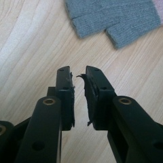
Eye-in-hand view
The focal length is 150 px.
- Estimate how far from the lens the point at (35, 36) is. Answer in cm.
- about 16.5 cm
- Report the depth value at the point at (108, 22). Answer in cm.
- about 18.1 cm
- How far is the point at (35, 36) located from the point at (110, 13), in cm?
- about 9.6 cm
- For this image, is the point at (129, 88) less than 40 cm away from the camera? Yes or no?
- yes
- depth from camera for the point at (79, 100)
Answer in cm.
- about 16.4 cm
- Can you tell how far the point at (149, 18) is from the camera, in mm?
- about 193 mm
